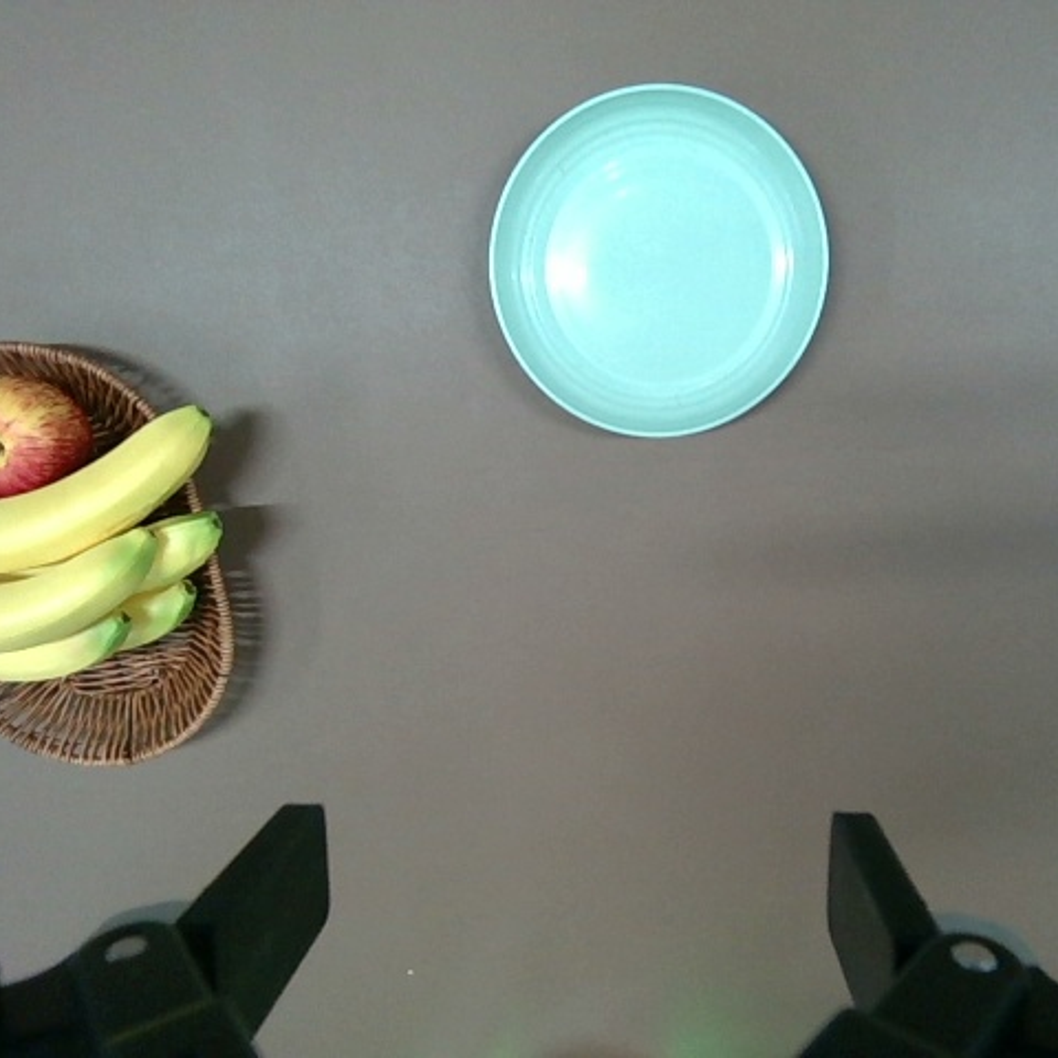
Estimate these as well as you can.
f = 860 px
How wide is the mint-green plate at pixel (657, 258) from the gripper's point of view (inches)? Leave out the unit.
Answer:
7.9
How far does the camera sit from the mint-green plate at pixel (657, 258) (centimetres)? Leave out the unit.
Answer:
51.6
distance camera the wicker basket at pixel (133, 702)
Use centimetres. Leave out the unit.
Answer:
58.0
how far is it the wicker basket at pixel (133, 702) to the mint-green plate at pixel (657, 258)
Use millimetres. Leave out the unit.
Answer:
459
